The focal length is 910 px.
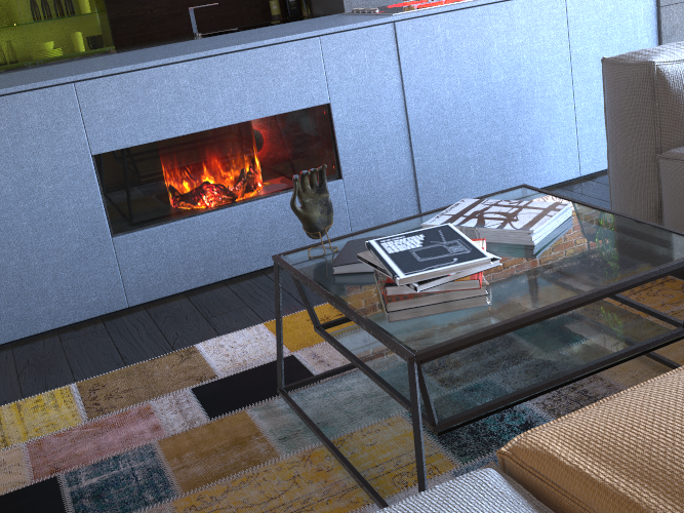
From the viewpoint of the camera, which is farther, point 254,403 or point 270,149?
point 270,149

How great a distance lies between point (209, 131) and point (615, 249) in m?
1.74

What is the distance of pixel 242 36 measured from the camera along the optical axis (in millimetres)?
3547

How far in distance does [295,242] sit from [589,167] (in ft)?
4.54

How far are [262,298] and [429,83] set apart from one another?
108 centimetres

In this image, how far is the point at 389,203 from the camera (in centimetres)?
359

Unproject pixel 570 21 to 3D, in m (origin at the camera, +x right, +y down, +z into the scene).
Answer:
(0.96, -0.98, 3.72)

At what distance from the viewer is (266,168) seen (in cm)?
337

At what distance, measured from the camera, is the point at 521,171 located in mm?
3801

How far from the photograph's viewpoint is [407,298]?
1.77 meters

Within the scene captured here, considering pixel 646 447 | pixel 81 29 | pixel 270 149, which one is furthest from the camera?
pixel 81 29

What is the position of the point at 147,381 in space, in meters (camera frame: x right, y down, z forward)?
(-0.56, 0.36, 2.68)

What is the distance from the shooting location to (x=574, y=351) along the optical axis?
6.57 feet

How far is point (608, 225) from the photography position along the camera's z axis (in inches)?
83.2

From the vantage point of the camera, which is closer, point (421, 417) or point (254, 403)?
point (421, 417)

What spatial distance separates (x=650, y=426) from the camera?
1.32 m

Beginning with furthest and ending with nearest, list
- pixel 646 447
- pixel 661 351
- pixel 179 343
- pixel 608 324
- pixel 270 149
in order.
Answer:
pixel 270 149
pixel 179 343
pixel 661 351
pixel 608 324
pixel 646 447

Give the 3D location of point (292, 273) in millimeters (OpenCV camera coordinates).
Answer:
(-115, 39, 2163)

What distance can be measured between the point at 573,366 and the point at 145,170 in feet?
5.95

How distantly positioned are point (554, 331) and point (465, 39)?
1.77 meters

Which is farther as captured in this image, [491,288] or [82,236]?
[82,236]

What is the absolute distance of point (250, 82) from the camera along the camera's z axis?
10.7 feet

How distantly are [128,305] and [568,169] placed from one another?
1.92m
